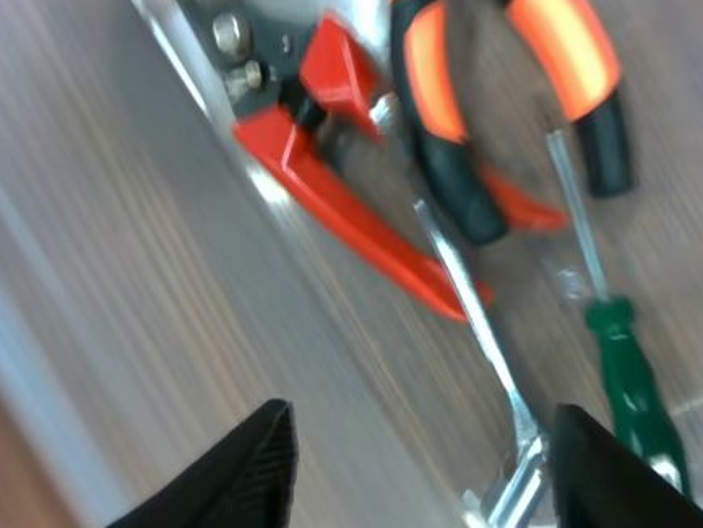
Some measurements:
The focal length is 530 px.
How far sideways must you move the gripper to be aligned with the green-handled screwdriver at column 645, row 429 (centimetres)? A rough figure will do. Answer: right: 7
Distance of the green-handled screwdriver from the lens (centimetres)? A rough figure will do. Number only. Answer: 15
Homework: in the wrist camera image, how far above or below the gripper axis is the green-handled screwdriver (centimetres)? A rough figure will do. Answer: down: 5
